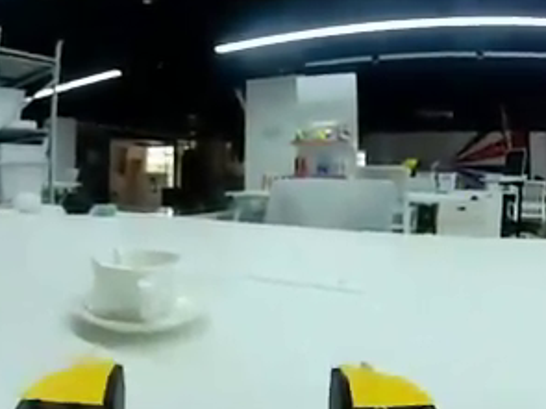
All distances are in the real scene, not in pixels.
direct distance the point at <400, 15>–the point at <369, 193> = 3.19 m.
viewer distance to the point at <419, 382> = 0.28 m.
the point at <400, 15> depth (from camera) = 3.61 m.
